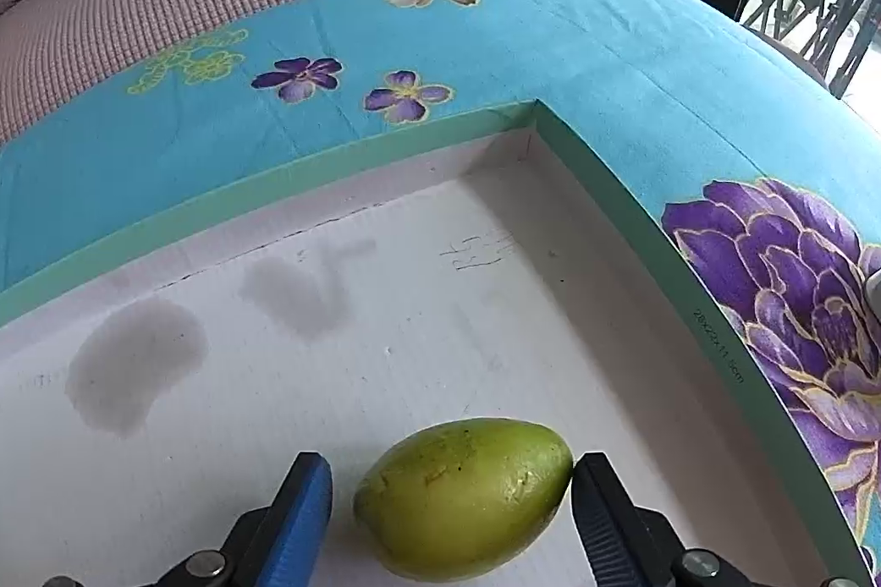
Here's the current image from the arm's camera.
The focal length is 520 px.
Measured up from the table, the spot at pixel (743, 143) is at 0.0 cm.
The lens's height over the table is 14.8 cm.
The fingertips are 1.7 cm off the table.
